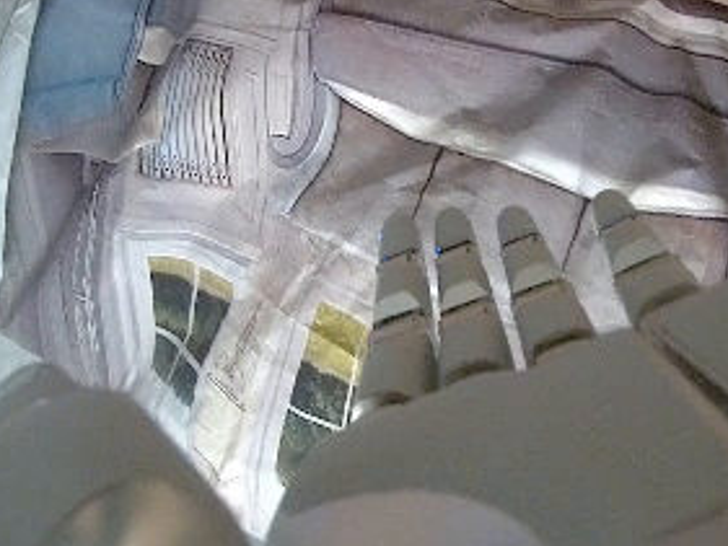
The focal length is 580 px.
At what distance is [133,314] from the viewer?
0.955 metres

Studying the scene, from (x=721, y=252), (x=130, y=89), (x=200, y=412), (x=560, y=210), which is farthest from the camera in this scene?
(x=130, y=89)

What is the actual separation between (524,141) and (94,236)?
669 millimetres

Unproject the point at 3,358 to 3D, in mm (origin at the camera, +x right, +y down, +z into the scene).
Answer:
(-709, 154, 1269)

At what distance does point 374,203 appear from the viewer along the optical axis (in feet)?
2.268

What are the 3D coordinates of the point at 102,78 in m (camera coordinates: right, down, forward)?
(-0.396, -0.278, 0.939)

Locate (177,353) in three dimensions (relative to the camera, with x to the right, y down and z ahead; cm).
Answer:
(-27.6, 11.0, 93.1)

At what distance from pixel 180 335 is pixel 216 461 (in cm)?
20.5

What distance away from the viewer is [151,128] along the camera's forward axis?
0.828 meters

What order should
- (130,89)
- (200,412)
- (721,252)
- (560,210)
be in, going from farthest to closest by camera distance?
(130,89)
(200,412)
(560,210)
(721,252)

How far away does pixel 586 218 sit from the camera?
599mm

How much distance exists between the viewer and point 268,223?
31.85 inches

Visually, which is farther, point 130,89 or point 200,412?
point 130,89

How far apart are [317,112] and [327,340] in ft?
0.864

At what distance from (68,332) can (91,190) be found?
23.3 cm

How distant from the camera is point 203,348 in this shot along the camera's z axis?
876 mm

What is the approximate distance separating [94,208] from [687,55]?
832 millimetres

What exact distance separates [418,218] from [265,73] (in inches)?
10.38

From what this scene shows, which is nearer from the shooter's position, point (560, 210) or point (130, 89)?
point (560, 210)

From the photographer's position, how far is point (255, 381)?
0.756 m

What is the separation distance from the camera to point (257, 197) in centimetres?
82.1

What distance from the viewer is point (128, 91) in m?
0.939

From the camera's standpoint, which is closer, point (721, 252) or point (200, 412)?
point (721, 252)
